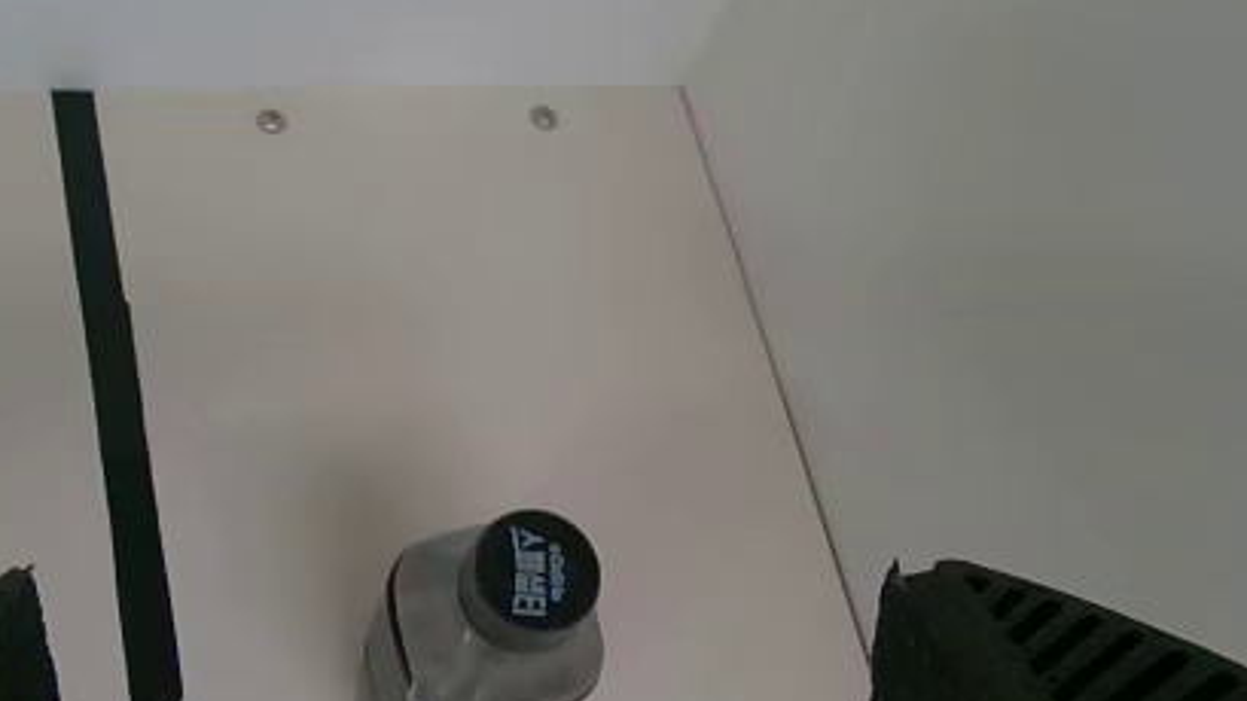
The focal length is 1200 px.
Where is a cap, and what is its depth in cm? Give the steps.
Position in the image: (532, 571)
Edge pixels: (478, 630), (577, 531)
Span in the image = sqrt((577 - 478)^2 + (630 - 531)^2) = 140 px
True span ≈ 4.1 cm
Depth = focal length * true span / span in the image = 1200 * 4.1 / 140 = 35.1 cm
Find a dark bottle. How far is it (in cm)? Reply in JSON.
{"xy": [483, 644], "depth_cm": 36.0}
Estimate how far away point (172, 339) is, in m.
0.521
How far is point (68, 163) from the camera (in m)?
0.539
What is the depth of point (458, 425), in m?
0.545
